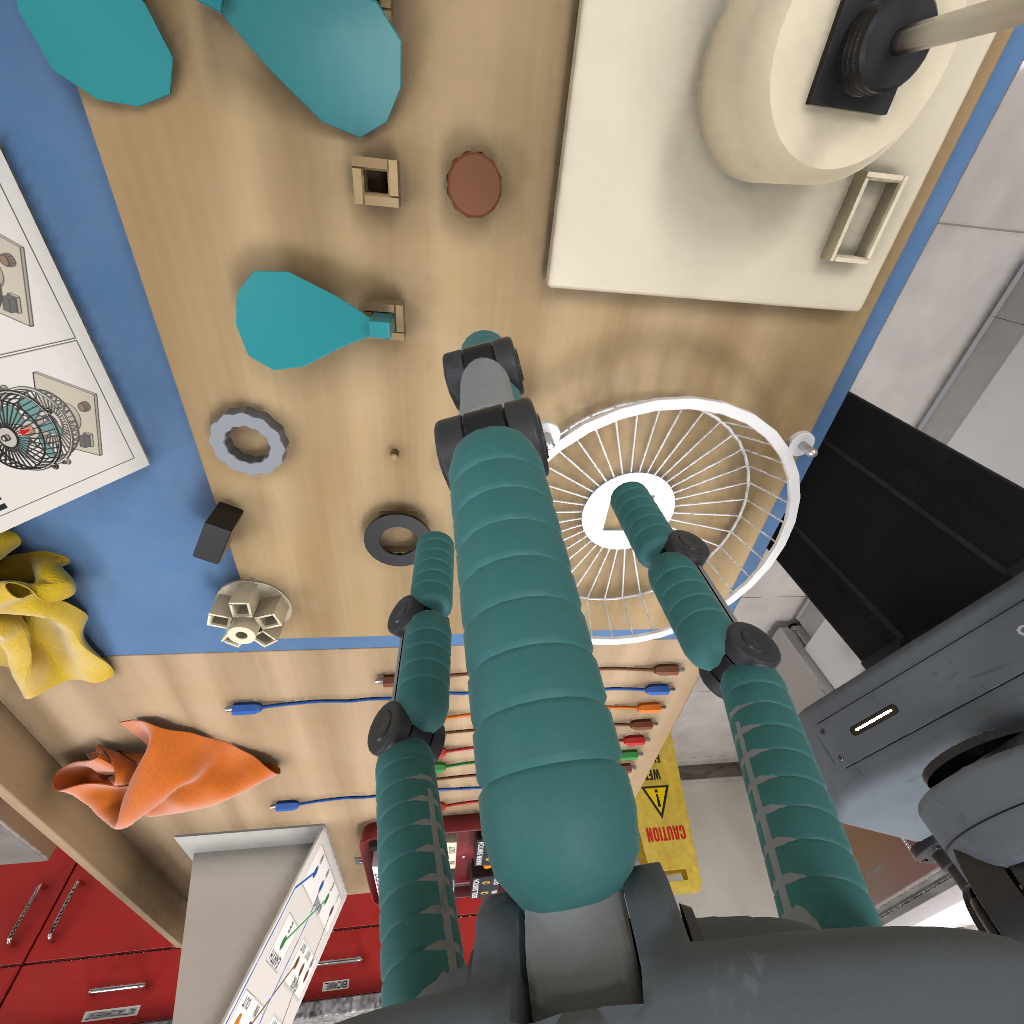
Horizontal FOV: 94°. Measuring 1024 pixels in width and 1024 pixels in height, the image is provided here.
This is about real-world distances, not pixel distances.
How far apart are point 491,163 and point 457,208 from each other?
0.026 meters

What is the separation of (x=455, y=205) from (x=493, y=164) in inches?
1.05

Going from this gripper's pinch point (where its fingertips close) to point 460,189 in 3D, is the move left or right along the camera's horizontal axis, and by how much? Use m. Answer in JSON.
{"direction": "left", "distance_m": 0.030}

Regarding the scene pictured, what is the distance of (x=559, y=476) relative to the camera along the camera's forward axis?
0.374 meters

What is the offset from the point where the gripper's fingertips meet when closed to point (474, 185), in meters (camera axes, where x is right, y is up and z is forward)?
(-0.022, 0.159, 0.066)

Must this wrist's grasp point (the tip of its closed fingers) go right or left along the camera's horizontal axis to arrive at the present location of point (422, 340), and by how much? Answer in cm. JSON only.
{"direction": "left", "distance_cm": 6.0}

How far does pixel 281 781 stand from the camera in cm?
61.9

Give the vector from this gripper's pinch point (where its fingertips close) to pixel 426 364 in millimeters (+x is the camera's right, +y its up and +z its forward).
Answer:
(-60, 88, 135)

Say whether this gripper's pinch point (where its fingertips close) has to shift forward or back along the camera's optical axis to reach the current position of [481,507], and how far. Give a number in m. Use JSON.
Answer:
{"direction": "back", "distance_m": 0.110}

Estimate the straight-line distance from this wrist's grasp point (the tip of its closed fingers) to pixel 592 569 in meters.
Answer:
0.279

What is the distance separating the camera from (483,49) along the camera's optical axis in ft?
0.741

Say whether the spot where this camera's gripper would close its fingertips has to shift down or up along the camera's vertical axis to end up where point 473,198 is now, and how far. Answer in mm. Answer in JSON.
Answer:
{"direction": "up", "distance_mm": 154}

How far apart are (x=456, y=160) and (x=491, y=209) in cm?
2.7

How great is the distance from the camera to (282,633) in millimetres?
443

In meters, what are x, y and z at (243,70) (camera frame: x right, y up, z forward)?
(-0.126, 0.207, 0.221)

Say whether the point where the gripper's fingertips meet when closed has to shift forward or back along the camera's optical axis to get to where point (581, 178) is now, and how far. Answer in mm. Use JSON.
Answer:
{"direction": "forward", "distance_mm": 73}

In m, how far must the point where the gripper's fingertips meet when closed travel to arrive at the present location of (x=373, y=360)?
0.183

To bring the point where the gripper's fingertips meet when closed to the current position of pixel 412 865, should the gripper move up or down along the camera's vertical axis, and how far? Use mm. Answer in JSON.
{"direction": "down", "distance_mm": 85}

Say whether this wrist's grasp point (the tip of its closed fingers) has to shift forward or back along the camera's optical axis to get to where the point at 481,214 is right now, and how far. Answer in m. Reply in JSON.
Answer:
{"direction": "forward", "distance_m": 0.074}

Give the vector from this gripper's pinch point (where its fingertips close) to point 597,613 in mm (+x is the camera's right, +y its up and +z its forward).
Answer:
(83, -111, 299)
